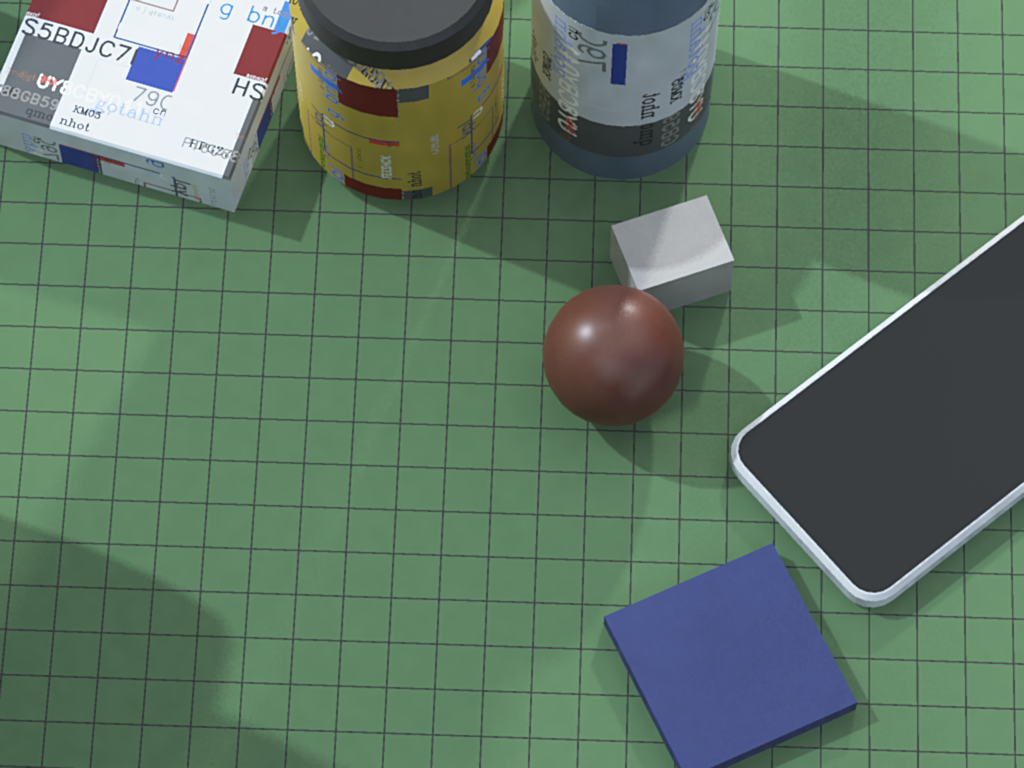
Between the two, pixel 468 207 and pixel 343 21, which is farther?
pixel 468 207

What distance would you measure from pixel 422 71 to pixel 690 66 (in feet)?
0.28

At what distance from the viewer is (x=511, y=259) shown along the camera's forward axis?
4.103ft

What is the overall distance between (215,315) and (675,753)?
0.661 ft

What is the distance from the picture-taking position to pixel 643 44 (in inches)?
46.65

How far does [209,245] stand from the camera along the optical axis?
1252mm

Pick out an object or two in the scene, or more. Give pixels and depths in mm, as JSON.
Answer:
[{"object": "tile", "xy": [730, 662], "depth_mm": 1188}, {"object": "ball", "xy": [613, 355], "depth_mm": 1192}]

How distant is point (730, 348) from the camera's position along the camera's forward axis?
48.74 inches

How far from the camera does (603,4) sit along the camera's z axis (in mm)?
1166

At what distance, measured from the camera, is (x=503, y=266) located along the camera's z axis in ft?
4.10

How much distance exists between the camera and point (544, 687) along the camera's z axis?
1.19 m

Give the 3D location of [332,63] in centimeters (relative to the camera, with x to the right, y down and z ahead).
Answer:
(-5.3, -9.5, 119.0)

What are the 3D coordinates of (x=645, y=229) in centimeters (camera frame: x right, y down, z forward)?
(4.1, -4.7, 123.1)

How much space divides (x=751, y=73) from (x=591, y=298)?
118 mm

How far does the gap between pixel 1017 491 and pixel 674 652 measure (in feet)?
0.38

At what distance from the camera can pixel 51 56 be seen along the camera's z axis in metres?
1.25
